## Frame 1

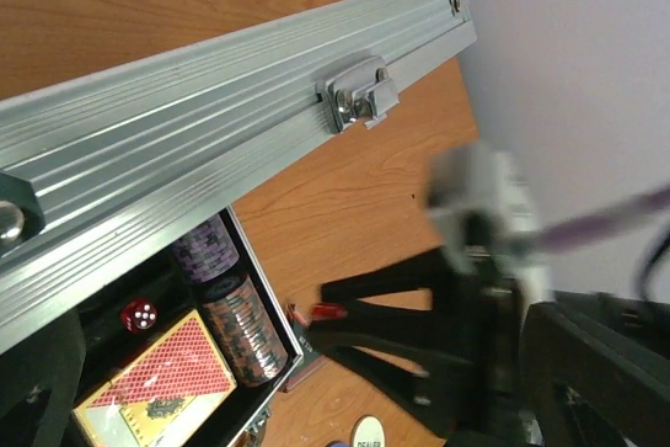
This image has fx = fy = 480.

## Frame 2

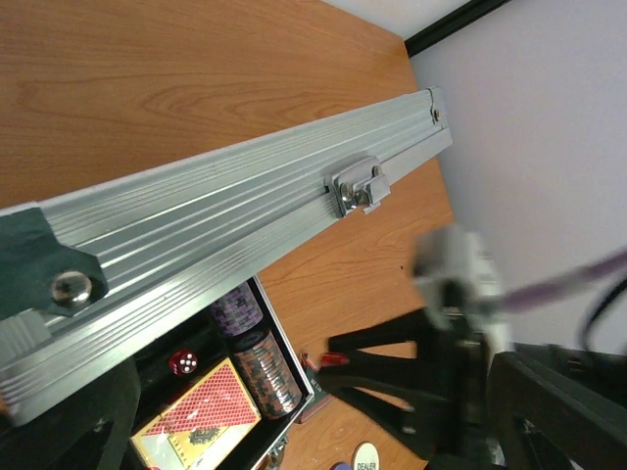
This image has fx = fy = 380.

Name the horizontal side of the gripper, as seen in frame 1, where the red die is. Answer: Left.
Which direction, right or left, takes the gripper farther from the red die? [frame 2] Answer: Right.
